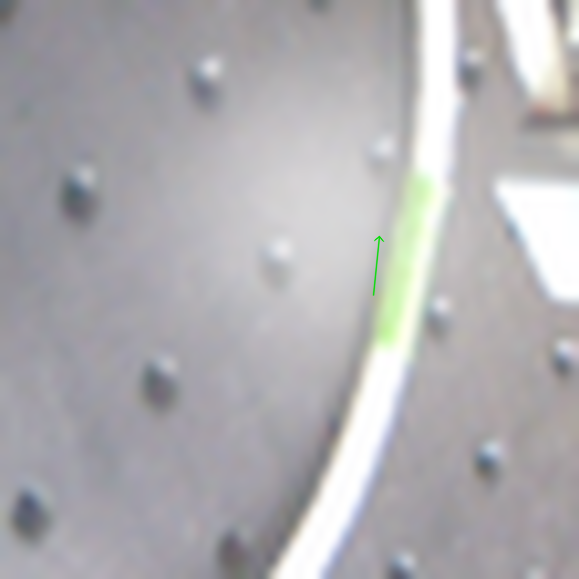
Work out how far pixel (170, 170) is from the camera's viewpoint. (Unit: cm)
15.8cm

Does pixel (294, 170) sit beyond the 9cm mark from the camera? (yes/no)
yes

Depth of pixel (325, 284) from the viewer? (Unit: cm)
17.4cm

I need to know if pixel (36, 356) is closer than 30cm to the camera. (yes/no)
yes

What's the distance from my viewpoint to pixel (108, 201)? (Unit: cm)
15.3cm

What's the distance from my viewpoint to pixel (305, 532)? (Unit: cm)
17.2cm

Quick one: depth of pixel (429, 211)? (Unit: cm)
17.9cm

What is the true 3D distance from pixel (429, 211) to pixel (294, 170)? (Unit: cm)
2.4cm

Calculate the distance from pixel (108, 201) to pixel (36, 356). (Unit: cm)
2.0cm

